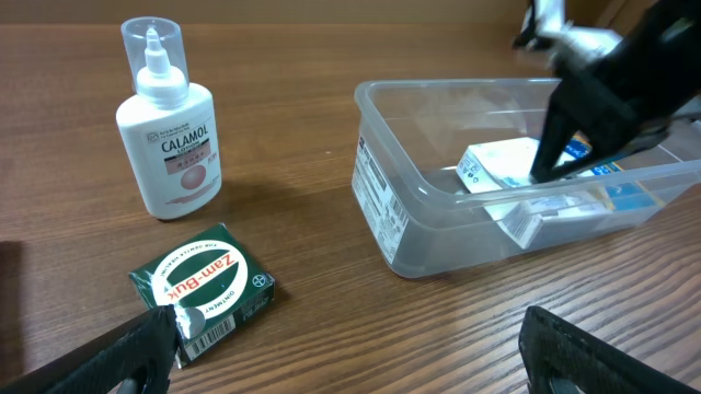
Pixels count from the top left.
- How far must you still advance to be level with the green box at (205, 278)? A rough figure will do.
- 4 inches
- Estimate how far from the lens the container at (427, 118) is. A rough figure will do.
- 12 inches
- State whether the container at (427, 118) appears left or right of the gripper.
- Right
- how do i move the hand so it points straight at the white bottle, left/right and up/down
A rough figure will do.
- Left 4 inches and up 1 inch
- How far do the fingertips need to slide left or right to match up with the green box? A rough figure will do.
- Left 3 inches
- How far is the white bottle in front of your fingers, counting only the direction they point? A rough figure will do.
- 6 inches
